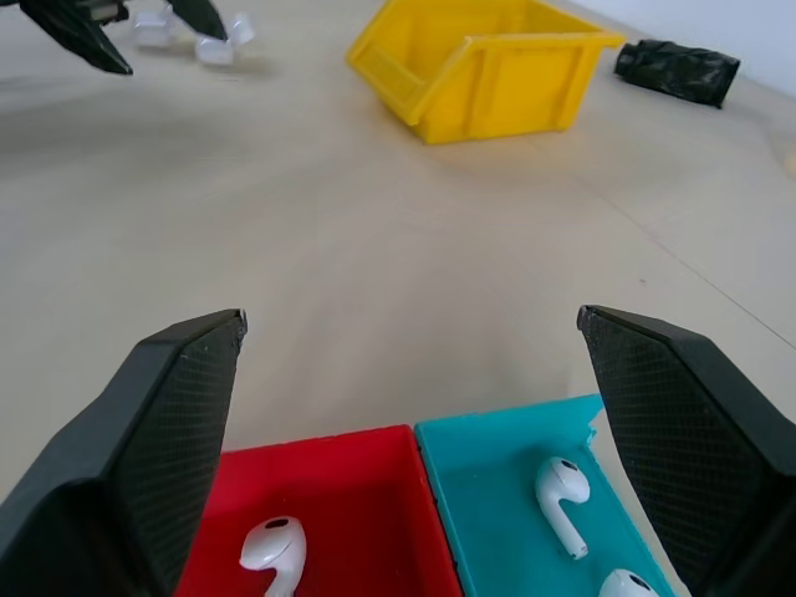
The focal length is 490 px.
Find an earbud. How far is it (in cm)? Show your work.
Pixel: (275, 544)
Endpoints: (240, 556), (305, 556)
Apparent span = 305 - 240 = 65 px
Real span ≈ 1.9 cm
Distance = focal length * real span / apparent span = 490 * 1.9 / 65 = 14.3 cm
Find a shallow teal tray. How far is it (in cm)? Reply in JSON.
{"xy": [481, 459], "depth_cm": 18.1}
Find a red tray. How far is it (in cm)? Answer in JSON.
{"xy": [357, 491], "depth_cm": 16.8}
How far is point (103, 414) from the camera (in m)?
0.062
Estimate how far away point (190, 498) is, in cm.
7.2
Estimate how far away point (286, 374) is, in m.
0.198
